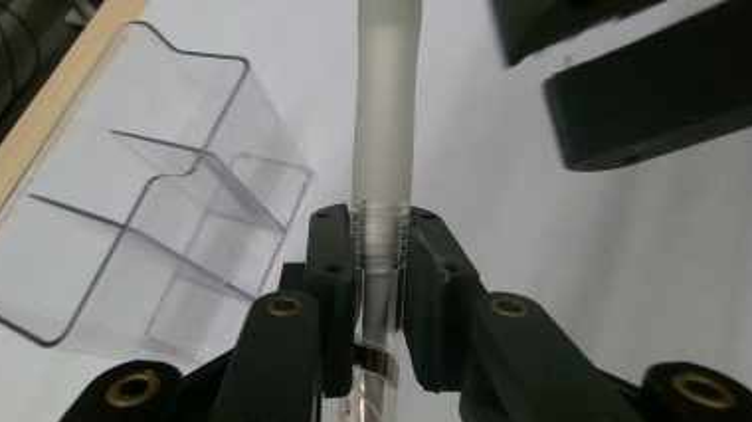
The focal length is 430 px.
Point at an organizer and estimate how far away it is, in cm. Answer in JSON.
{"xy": [119, 262], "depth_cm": 14.1}
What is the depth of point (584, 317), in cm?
18.7
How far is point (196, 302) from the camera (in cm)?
18.5
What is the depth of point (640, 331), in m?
0.18
